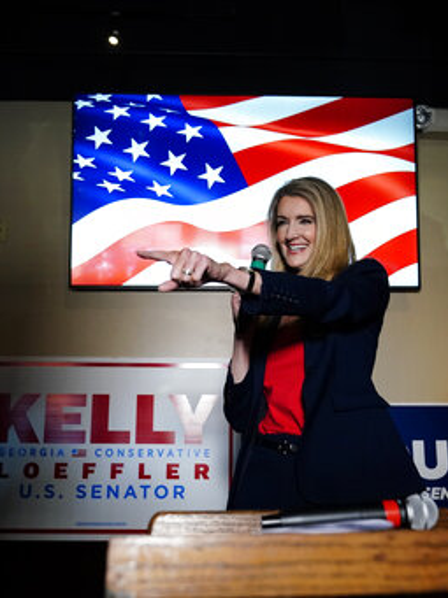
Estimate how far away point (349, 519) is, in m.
0.82
